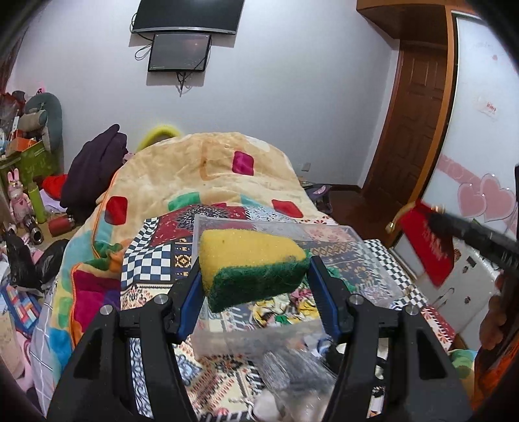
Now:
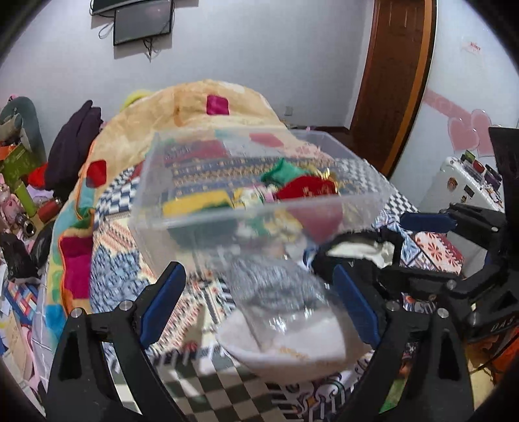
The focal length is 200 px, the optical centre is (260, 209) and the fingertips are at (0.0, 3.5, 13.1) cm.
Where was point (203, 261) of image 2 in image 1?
[235, 346]
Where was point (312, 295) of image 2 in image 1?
[327, 387]
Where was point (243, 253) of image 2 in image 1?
[270, 344]
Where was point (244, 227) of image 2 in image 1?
[270, 321]
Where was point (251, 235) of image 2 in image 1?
[275, 326]
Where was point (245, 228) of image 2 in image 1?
[271, 322]
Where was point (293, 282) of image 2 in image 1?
[315, 378]
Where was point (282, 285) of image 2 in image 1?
[307, 380]
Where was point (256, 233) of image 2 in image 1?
[280, 325]
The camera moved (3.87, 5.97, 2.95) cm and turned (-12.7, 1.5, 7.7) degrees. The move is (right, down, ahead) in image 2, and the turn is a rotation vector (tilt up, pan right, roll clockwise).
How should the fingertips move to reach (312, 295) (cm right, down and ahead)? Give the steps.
In image 1: (327, 387)
Lens distortion: too large to triangulate
Depth by eye ≈ 11.4 cm
Right of the camera ≈ 3.3 cm
Down from the camera ≈ 5.4 cm
Offset = (right, down, depth) - fingertips = (3.3, 5.4, 11.4) - (0.0, 3.5, 13.1) = (3.3, 1.9, -1.7) cm
Between the fingers? maybe
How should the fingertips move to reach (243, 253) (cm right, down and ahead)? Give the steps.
In image 1: (270, 344)
Lens distortion: too large to triangulate
Depth by eye ≈ 17.5 cm
Right of the camera = (x - centre x) · depth / focal length = (243 - 260) · 17.5 / 200 = -1.5 cm
Down from the camera = (y - centre y) · depth / focal length = (253 - 209) · 17.5 / 200 = 3.9 cm
Offset = (right, down, depth) - fingertips = (-1.5, 3.9, 17.5) - (0.0, 3.5, 13.1) = (-1.5, 0.4, 4.4) cm
Between the fingers? no
